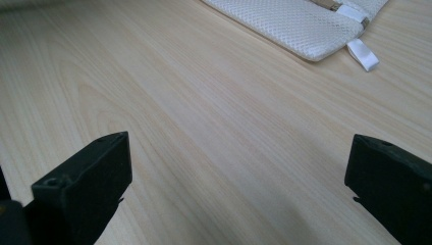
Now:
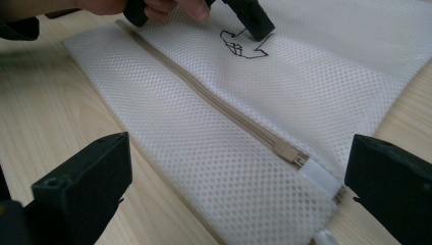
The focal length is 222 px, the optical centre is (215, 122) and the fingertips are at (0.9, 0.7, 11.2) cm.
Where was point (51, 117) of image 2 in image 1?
[47, 97]
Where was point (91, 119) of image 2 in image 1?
[90, 99]
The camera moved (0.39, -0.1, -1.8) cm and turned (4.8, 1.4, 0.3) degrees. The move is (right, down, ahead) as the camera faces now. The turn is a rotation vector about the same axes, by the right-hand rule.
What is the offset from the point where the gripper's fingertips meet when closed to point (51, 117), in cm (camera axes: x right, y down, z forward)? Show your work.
In image 1: (47, 97)
Lens distortion: small
With the camera's turn undone = (47, 97) rotated by (-4.8, -1.4, -0.3) degrees = (39, 116)
Parallax in x = 39 - 51 = -12 px
Pixels from centre = 39 - 215 = -176 px
Depth = (focal length * move right - pixels from centre * move ahead) / parallax = (222 * 0.39 - (-176) * (-1.8)) / (-12) = (86.58 - 316.8) / (-12) = -230.22 / (-12) = 19.2 cm
Right of the camera: about -14.4 cm
Down from the camera: about -0.4 cm
From the fingertips = (right, down, depth) - fingertips = (-14.4, -0.4, 19.2) - (0.9, 0.7, 11.2) = (-15.3, -1.1, 8.0) cm
Between the fingers? no
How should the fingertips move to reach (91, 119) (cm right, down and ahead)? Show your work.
In image 1: (90, 99)
Lens distortion: small
With the camera's turn undone = (90, 99) rotated by (-4.8, -1.4, -0.3) degrees = (83, 118)
Parallax in x = 83 - 91 = -8 px, too small to triangulate
Depth: about 19.0 cm
Right of the camera = (x - centre x) * depth / focal length = (91 - 215) * 19.0 / 222 = -10.6 cm
Down from the camera = (y - centre y) * depth / focal length = (119 - 122) * 19.0 / 222 = -0.3 cm
From the fingertips = (right, down, depth) - fingertips = (-10.6, -0.3, 19.0) - (0.9, 0.7, 11.2) = (-11.5, -1.0, 7.8) cm
Between the fingers? no
